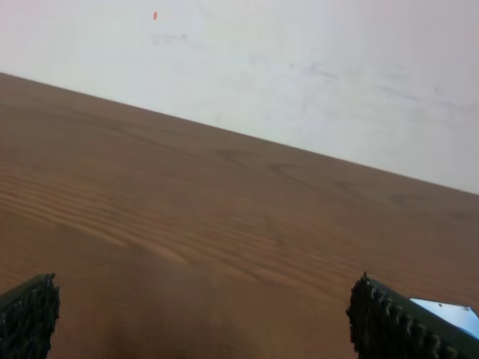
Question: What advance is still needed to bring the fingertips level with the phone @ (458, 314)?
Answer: 158 mm

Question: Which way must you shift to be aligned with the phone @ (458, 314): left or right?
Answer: Right

